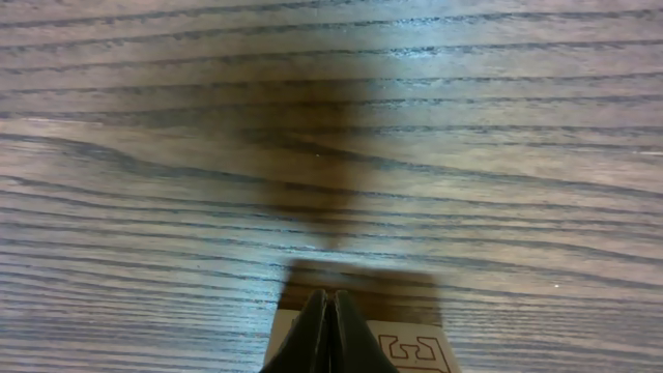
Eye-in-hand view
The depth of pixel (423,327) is 0.120 meters.
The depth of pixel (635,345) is 0.124 meters.
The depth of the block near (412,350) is 0.110 meters.
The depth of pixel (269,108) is 0.100 meters.
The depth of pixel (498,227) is 0.111 meters.
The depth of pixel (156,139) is 0.103 meters.
